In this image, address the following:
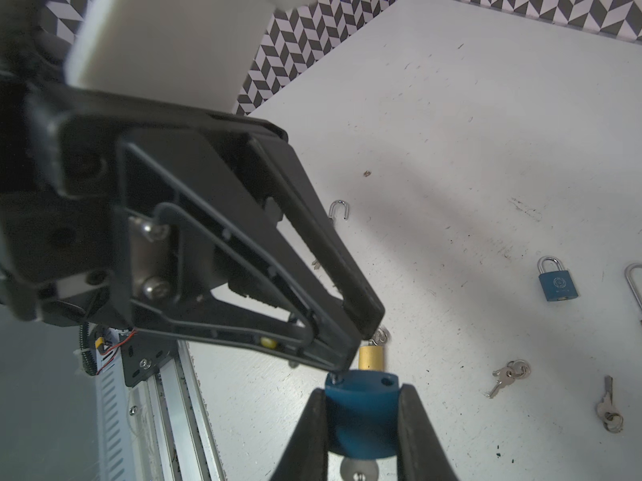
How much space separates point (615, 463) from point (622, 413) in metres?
0.034

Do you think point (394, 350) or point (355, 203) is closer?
point (394, 350)

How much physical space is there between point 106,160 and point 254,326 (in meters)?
0.058

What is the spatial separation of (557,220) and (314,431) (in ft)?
1.054

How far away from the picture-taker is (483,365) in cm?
22.2

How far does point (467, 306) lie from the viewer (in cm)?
25.1

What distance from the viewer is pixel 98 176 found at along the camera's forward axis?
76 mm

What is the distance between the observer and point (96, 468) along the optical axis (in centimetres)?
33.1

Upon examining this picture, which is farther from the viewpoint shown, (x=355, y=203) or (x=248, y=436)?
(x=355, y=203)

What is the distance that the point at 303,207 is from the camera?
95 mm

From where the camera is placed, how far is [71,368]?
42.2cm

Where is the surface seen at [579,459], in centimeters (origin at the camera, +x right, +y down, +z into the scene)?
(19.4, 15.5, 16.8)

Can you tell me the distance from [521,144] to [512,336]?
23.2 cm

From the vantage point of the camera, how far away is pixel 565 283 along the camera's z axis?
217 millimetres

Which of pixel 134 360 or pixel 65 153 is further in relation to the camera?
pixel 134 360

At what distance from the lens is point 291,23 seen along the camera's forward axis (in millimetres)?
595

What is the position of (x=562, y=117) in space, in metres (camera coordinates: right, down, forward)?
(0.307, -0.148, 0.310)
